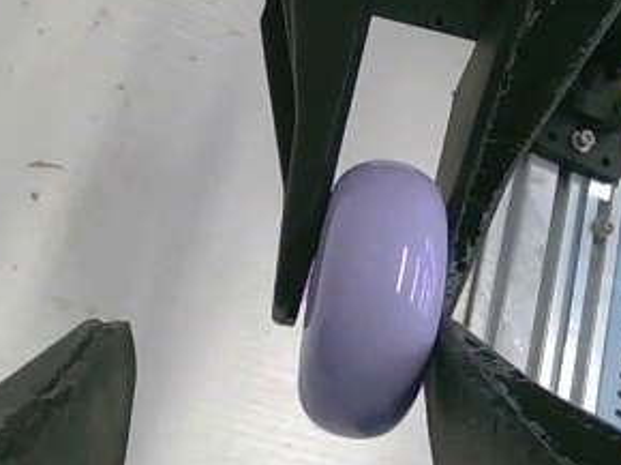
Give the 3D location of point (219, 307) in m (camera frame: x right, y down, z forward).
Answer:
(-0.045, 0.037, 0.410)

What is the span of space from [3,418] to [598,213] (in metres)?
0.477

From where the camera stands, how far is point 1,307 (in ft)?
1.217

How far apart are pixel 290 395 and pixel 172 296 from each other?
0.075m

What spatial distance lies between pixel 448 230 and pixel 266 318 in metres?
0.270

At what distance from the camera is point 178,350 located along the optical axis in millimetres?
397

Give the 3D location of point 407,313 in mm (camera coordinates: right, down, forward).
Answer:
(16, 13, 137)

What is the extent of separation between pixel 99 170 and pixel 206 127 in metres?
0.061

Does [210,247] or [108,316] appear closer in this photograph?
[108,316]

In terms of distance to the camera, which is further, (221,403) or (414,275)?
(221,403)

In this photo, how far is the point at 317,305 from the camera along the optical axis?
141 millimetres

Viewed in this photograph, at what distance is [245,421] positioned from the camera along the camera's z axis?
1.312 feet

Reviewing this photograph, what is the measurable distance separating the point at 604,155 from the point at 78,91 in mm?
319

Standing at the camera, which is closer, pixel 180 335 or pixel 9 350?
pixel 9 350

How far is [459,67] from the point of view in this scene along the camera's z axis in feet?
1.661

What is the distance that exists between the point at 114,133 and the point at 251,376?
5.39 inches

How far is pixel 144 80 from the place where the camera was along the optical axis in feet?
1.399

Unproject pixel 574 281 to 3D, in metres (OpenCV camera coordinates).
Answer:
(0.155, 0.029, 0.500)

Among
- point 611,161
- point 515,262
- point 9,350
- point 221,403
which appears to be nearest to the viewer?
point 9,350

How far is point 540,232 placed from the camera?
50.1cm

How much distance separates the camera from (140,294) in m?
0.396

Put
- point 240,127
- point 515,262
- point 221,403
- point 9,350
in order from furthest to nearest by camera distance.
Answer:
1. point 515,262
2. point 240,127
3. point 221,403
4. point 9,350

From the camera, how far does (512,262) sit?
0.488 m
